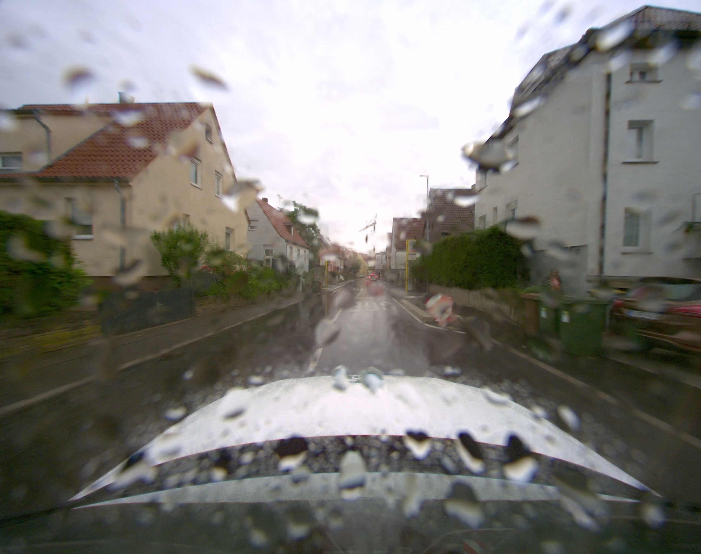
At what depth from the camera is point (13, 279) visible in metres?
4.54

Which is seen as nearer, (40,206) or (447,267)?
(40,206)

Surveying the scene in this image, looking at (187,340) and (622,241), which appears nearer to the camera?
(187,340)

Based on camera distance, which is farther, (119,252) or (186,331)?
(119,252)

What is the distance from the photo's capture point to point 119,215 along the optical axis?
881 cm

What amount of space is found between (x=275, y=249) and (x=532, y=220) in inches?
811

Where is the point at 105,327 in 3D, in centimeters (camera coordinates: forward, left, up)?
(593, 565, -116)

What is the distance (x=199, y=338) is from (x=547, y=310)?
8039mm

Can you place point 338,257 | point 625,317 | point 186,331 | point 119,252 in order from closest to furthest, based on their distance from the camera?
point 625,317
point 186,331
point 119,252
point 338,257

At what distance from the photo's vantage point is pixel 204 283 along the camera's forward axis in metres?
9.64

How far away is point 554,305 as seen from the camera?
215 inches

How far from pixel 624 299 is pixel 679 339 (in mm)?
1061

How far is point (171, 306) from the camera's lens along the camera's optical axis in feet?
26.4

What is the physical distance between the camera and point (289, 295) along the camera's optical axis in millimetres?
18358

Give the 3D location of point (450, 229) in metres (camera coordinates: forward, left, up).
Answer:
(22.92, -8.32, 3.93)

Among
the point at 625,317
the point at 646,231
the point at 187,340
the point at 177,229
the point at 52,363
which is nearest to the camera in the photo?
the point at 52,363

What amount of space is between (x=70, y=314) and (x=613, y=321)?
426 inches

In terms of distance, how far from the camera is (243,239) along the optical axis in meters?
16.6

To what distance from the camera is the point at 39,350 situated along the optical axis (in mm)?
4695

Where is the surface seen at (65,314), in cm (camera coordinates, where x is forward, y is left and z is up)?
(517, 571, -76)

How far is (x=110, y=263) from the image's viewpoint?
8809mm

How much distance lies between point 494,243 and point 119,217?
12.6 m

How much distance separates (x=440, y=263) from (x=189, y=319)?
11959mm
